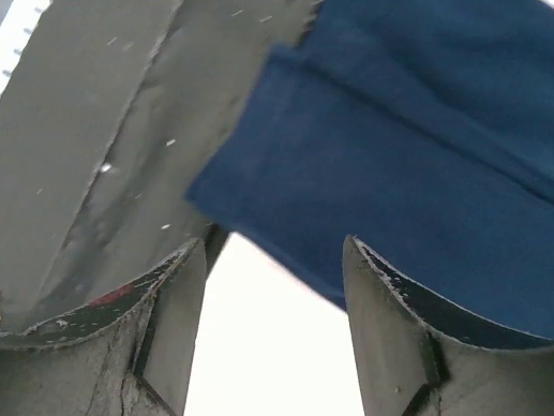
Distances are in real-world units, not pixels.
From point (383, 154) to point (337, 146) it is 25 millimetres.
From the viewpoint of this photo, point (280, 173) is 214 millimetres away.
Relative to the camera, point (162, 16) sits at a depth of 200 millimetres.
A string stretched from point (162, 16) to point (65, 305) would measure 147 millimetres.
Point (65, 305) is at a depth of 206 millimetres.
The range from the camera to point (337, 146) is 215 millimetres.
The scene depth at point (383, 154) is 217 millimetres.
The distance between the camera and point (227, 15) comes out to 205 millimetres.
